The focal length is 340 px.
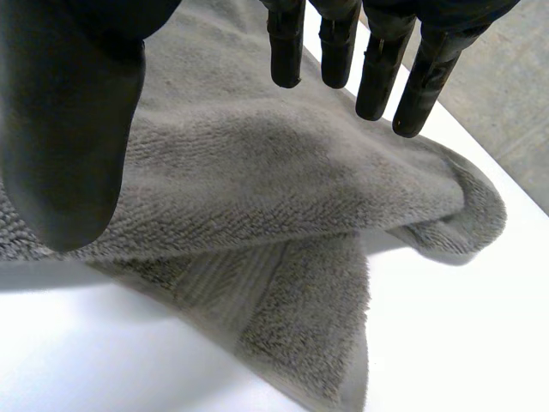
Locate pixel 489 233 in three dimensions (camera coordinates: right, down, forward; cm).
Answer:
(17.8, 2.4, 27.4)

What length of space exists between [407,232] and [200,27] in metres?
0.279

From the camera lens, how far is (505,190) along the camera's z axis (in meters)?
0.520

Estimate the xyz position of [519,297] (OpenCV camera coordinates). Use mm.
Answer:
(235, 89, 317)

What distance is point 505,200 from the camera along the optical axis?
0.490 m

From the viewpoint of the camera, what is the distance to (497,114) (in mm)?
599

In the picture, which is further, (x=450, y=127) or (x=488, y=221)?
(x=450, y=127)

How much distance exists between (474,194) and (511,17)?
489mm

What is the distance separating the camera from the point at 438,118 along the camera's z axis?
60.6 centimetres

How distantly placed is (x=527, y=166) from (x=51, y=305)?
68.1 centimetres

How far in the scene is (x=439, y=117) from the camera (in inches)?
24.29

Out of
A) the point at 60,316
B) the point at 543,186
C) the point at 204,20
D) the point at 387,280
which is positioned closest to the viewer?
the point at 60,316

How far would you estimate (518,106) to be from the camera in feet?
1.882

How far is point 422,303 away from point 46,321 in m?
0.231

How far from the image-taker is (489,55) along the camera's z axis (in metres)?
0.609

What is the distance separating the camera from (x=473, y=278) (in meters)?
0.293

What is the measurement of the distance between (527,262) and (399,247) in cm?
22.0

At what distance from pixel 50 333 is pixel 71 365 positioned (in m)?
0.016

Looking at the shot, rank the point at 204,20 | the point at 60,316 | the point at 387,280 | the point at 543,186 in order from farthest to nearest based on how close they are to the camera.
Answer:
the point at 543,186, the point at 204,20, the point at 387,280, the point at 60,316

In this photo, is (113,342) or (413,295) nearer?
(113,342)

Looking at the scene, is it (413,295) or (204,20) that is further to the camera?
(204,20)

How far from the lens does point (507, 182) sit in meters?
0.551

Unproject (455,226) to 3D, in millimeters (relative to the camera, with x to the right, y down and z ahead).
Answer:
(154, 19, 282)
